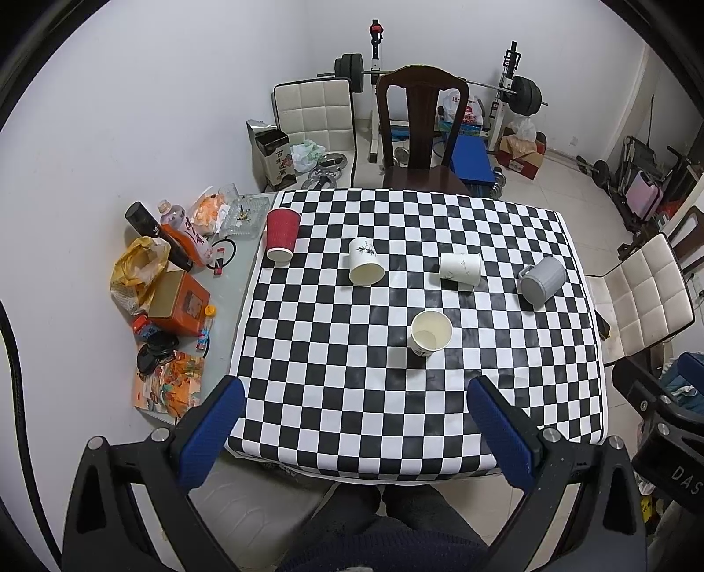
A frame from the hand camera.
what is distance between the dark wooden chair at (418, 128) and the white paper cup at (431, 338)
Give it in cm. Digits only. 113.1
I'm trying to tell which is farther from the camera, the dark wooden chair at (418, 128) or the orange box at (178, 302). dark wooden chair
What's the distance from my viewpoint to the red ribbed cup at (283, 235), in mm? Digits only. 621
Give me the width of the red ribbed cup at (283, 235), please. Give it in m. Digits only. 0.078
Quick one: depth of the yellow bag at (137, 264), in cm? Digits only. 49.0
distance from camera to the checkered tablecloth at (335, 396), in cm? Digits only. 50.7
